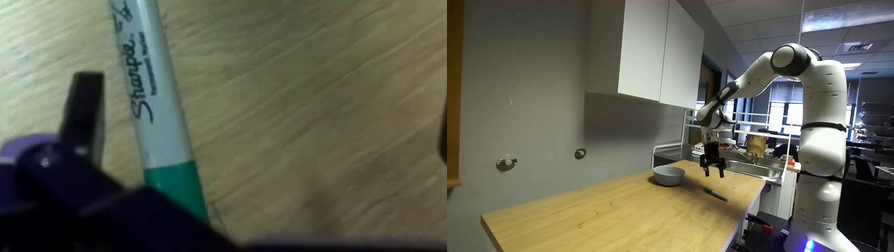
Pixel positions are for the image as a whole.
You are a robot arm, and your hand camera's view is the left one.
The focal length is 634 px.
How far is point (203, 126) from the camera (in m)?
0.263
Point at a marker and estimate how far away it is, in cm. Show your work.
Pixel: (146, 73)
Opposite edges: (129, 91), (176, 80)
Span in the image = √((176 - 129)² + (91 - 80)²) = 48 px
Physical span ≈ 1.9 cm
Distance from the camera = focal length × physical span / span in the image = 634 × 1.9 / 48 = 25.1 cm
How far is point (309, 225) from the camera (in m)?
0.262
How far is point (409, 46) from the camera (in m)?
0.279
